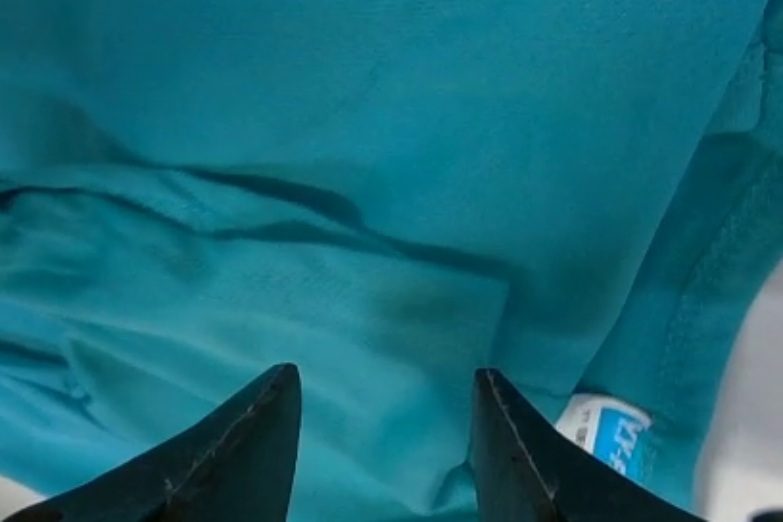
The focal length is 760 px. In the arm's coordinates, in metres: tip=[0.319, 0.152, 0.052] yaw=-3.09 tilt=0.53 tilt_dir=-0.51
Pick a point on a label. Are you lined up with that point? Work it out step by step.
Label: pixel (607, 427)
Going straight down, the gripper lands at: (426, 331)
Gap right in the picture ≈ 0.039 m
Gap up in the picture ≈ -0.027 m
Picture right, in the arm's axes = (cos(yaw), sin(yaw)) = (cos(-3.09), sin(-3.09)) = (-0.999, -0.052)
Picture up, in the arm's axes = (-sin(yaw), cos(yaw)) = (0.052, -0.999)
Move = gap right × picture right + gap up × picture up = 0.039 × (-0.999, -0.052) + (-0.027) × (0.052, -0.999) = (-0.040, 0.025) m
Goal = tip + move = (0.319, 0.152) + (-0.040, 0.025) = (0.279, 0.177) m
Length of the move = √((-0.040)² + 0.025²) = 0.047 m
Lined up (within 0.02 m)? 0.047 ≥ 0.02, so no
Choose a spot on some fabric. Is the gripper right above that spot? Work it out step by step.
Fabric: pixel (398, 167)
Going straight down, the gripper lands at: (426, 331)
Gap right in the picture ≈ -0.011 m
Gap up in the picture ≈ 0.033 m
Picture right, in the arm's axes = (cos(yaw), sin(yaw)) = (cos(-3.09), sin(-3.09)) = (-0.999, -0.052)
Picture up, in the arm's axes = (-sin(yaw), cos(yaw)) = (0.052, -0.999)
Move = gap right × picture right + gap up × picture up = -0.011 × (-0.999, -0.052) + 0.033 × (0.052, -0.999) = (0.013, -0.032) m
Goal = tip + move = (0.319, 0.152) + (0.013, -0.032) = (0.332, 0.120) m
Length of the move = √(0.013² + (-0.032)²) = 0.035 m
Lined up (within 0.02 m)? 0.035 ≥ 0.02, so no
